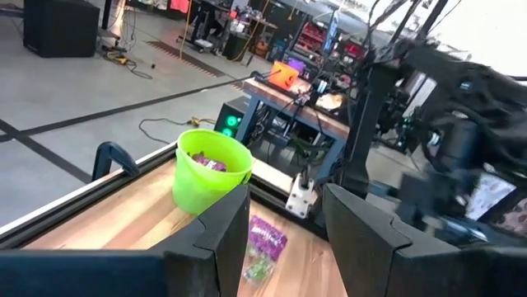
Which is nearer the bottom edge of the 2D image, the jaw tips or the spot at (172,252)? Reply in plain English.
The spot at (172,252) is closer to the bottom edge than the jaw tips.
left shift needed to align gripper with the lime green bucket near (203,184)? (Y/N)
Y.
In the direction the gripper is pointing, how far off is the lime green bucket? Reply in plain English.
30.0 cm more.
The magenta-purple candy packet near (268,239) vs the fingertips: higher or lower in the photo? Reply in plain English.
The magenta-purple candy packet near (268,239) is lower in the photo.
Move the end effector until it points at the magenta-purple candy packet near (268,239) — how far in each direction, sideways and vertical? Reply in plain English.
Move the gripper 0.6 cm to the left and 28.0 cm down.
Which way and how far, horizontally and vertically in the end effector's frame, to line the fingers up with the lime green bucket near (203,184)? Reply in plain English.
The alignment correction needed for the lime green bucket near (203,184) in the gripper's frame is 11.3 cm to the left and 14.8 cm down.
